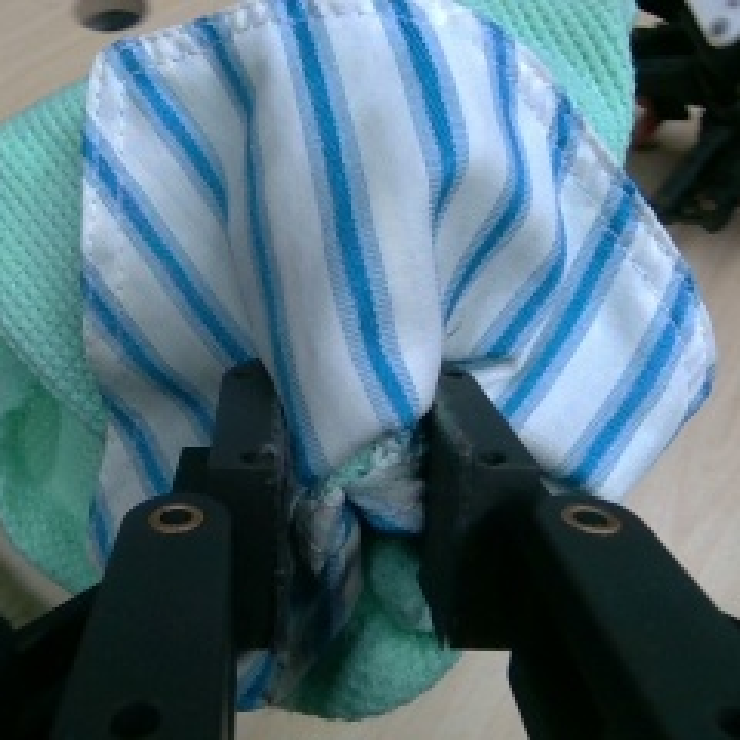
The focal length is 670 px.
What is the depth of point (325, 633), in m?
0.093
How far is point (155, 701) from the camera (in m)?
0.048
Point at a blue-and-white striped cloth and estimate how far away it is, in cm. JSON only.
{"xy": [368, 217], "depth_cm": 8.3}
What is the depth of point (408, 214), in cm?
8.3
